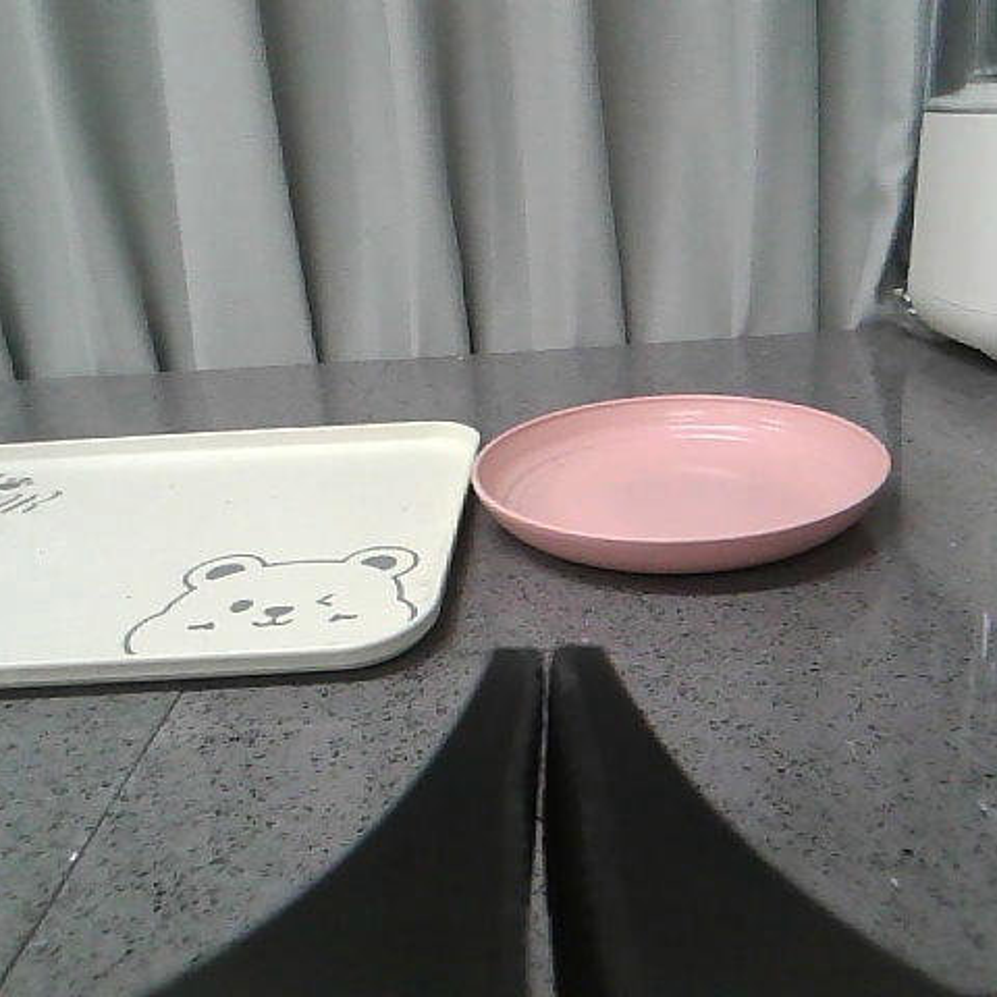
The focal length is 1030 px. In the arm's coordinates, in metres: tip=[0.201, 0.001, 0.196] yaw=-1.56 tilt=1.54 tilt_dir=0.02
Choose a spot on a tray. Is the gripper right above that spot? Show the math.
Tray: pixel (246, 551)
Where the gripper would land: below the image
Offset right in the image ≈ -0.146 m
Offset up in the image ≈ 0.331 m
Image right, in the arm's axes = (cos(yaw), sin(yaw)) = (cos(-1.56), sin(-1.56)) = (0.011, -1.000)
Image up, in the arm's axes = (-sin(yaw), cos(yaw)) = (1.000, 0.011)
Move = offset right · image right + offset up · image up = -0.146 · (0.011, -1.000) + 0.331 · (1.000, 0.011) = (0.329, 0.150) m
Goal = tip + move = (0.201, 0.001) + (0.329, 0.150) = (0.530, 0.151) m
Length of the move = √(0.329² + 0.150²) = 0.362 m
Lined up (within 0.02 m)? 0.362 ≥ 0.02, so no
